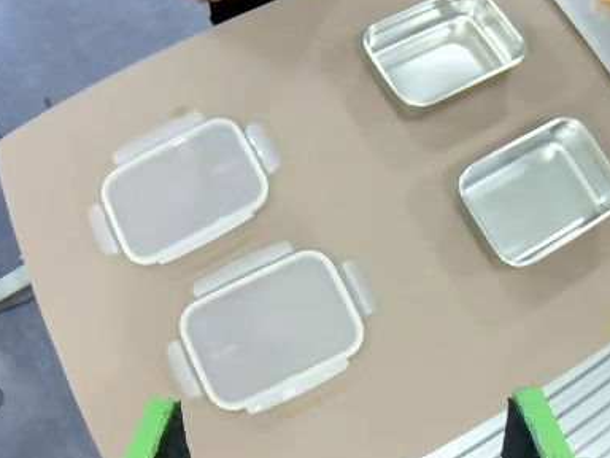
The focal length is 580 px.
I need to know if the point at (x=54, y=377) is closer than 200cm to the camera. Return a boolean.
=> True
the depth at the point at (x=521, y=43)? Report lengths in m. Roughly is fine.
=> Roughly 0.66m.
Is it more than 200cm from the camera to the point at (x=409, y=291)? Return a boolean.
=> False
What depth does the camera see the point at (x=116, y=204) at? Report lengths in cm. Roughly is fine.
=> Roughly 67cm.
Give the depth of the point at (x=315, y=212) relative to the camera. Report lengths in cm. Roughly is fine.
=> Roughly 67cm.
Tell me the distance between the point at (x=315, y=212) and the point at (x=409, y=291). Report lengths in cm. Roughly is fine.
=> Roughly 14cm.
